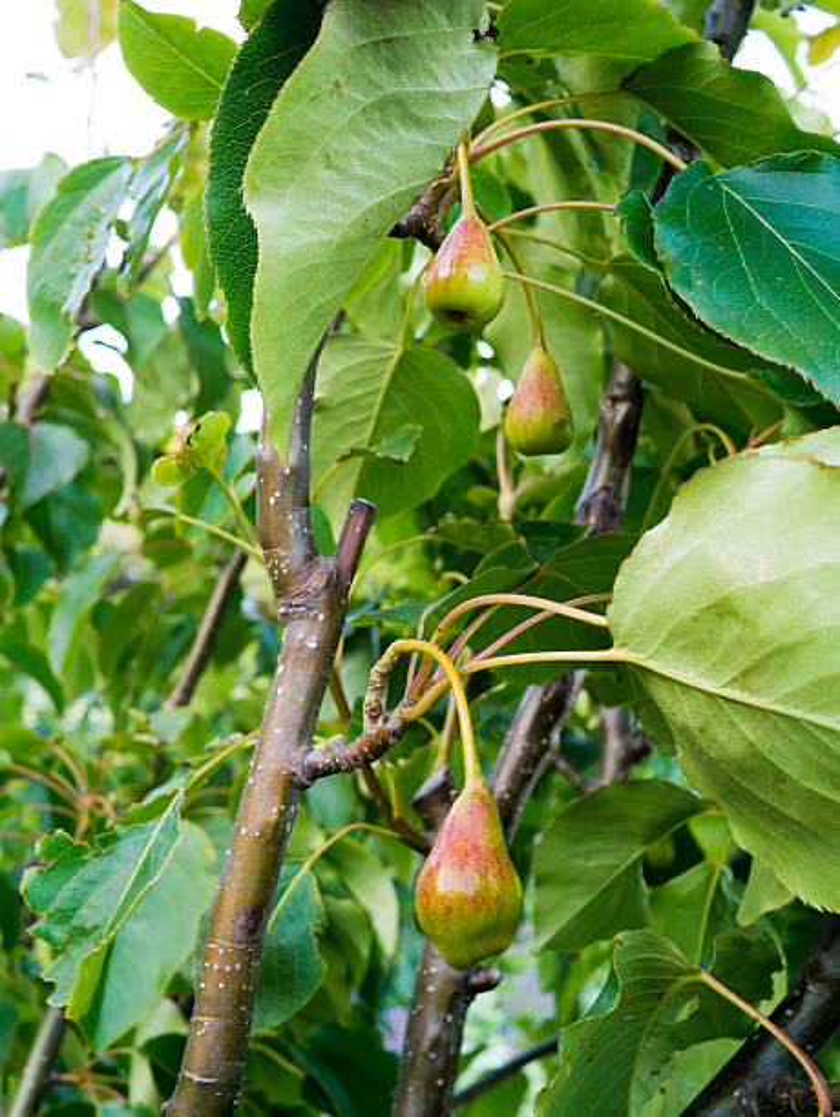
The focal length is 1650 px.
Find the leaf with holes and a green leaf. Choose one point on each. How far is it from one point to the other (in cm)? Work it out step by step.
Leaf with holes: pixel (388, 424), depth ≈ 49.9 cm
Green leaf: pixel (94, 898), depth ≈ 39.6 cm
Gap across the image ≈ 14.0 cm
Depth gap = 49.9 − 39.6 = 10.3 cm
Total distance = √(gap across the image² + depth gap²) = √(14.0² + 10.3²) = 17.4 cm
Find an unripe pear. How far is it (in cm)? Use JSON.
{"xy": [470, 882], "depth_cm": 32.3}
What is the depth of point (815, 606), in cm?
30.8
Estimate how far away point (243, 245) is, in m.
0.333
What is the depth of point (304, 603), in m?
0.359
